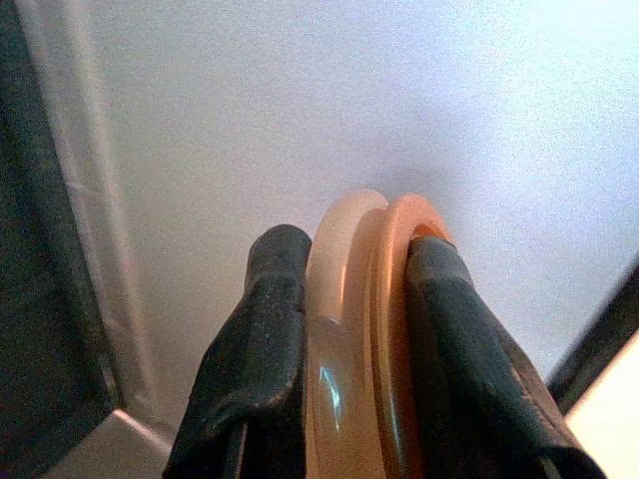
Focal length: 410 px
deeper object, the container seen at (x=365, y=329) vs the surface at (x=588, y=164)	the surface at (x=588, y=164)
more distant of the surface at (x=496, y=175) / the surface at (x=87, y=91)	the surface at (x=87, y=91)
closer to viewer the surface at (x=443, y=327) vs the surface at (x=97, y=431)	the surface at (x=443, y=327)
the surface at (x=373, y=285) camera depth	7.6 cm
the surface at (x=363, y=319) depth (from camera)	7.3 cm
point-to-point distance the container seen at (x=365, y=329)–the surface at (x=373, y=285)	0.9 cm
